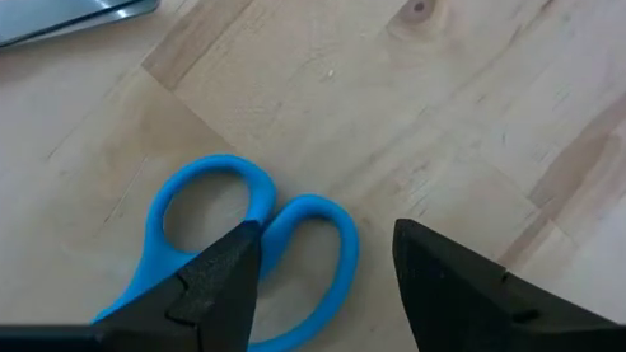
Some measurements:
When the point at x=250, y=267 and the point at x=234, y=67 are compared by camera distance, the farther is the point at x=234, y=67.
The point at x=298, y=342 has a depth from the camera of 115 millimetres.
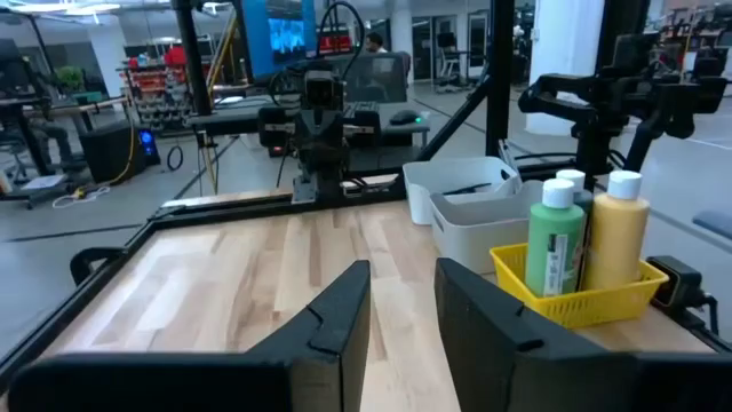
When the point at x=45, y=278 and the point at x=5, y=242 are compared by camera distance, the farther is the point at x=5, y=242.
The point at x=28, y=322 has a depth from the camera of 2016 millimetres.
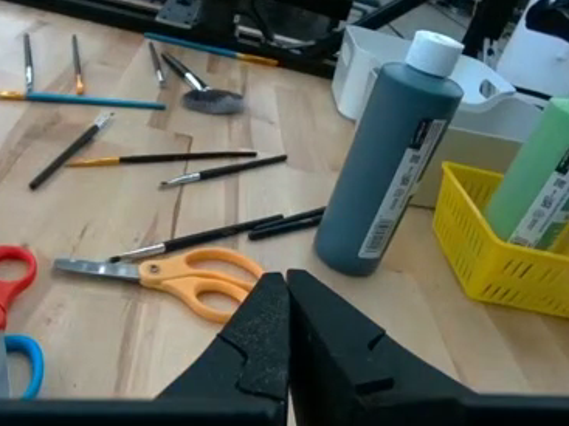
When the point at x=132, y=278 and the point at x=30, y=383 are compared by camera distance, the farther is the point at x=132, y=278.
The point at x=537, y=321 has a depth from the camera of 369 millimetres.
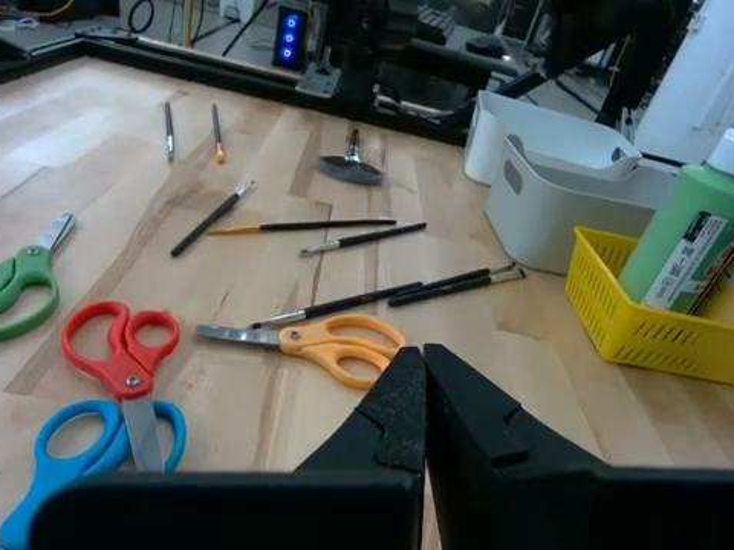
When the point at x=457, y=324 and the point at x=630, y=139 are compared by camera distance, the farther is the point at x=630, y=139.
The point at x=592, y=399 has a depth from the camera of 315 millimetres.
